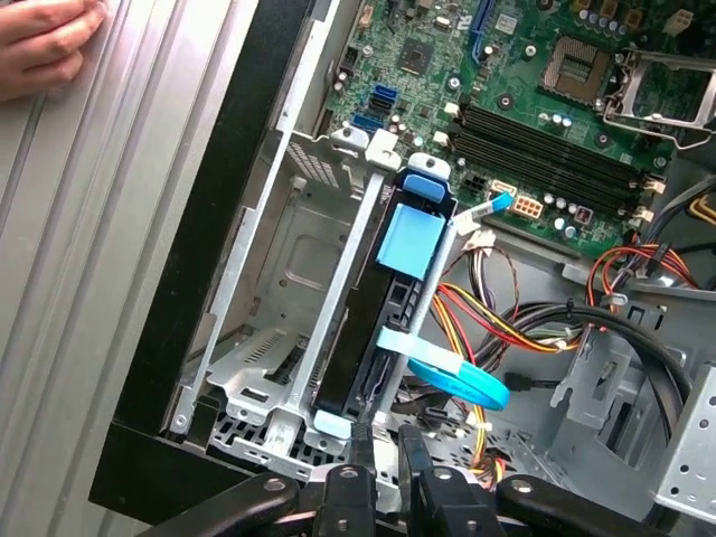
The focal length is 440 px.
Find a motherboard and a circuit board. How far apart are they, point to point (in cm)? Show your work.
Motherboard: pixel (496, 86), depth ≈ 31.8 cm
Circuit board: pixel (416, 47), depth ≈ 31.8 cm
Difference across the image ≈ 6.4 cm
Depth difference = 31.8 − 31.8 = 0.0 cm
Total distance = √(difference across the image² + depth difference²) = √(6.4² + 0.0²) = 6.4 cm
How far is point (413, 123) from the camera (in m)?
0.321
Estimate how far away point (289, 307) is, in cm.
34.2
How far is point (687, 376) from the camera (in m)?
0.222
